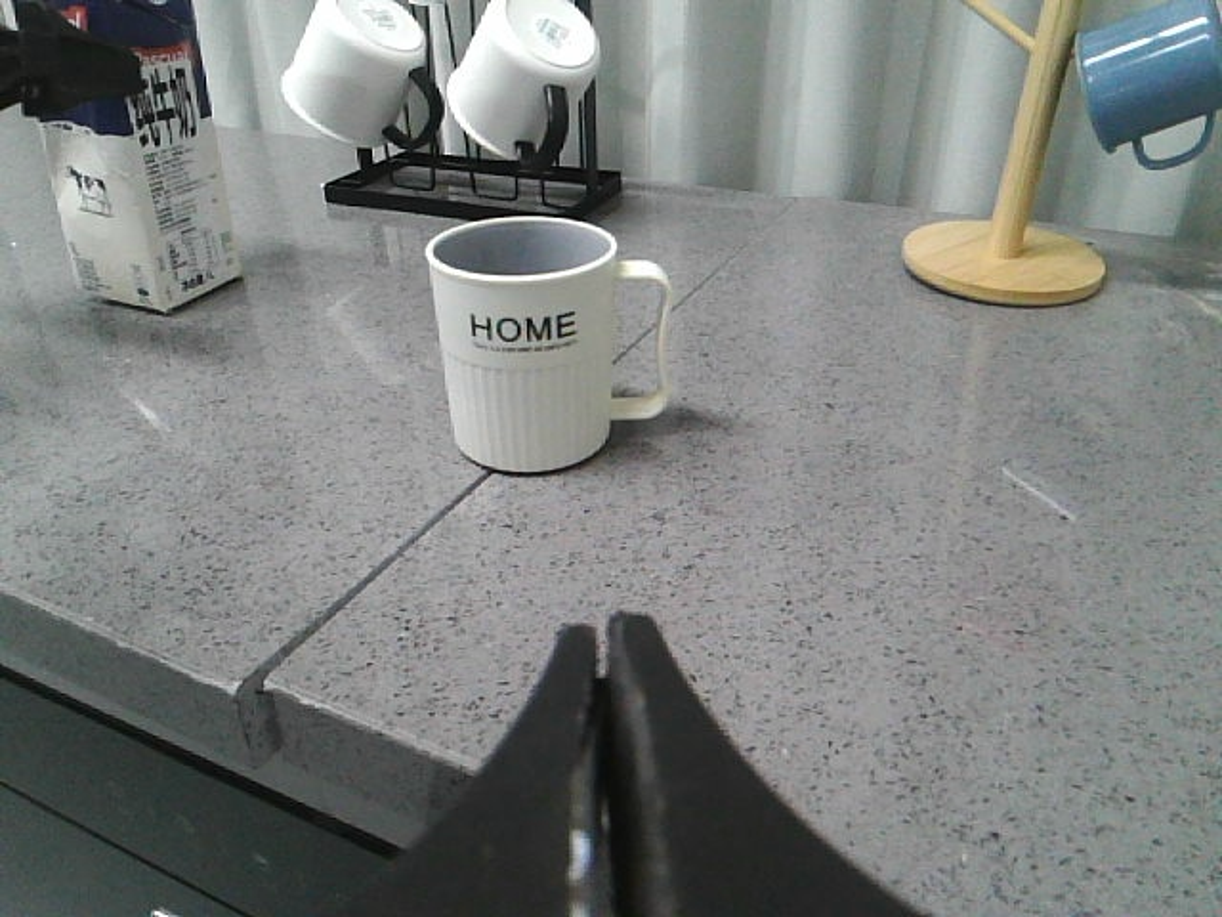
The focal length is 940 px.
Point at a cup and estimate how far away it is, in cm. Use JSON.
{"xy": [524, 285], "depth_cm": 37.5}
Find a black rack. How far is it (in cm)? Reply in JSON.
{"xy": [468, 186], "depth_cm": 82.2}
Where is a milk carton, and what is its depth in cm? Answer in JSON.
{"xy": [134, 163], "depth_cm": 54.4}
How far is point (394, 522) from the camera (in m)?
0.397
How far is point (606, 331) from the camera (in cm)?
41.0
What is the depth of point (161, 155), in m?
0.558
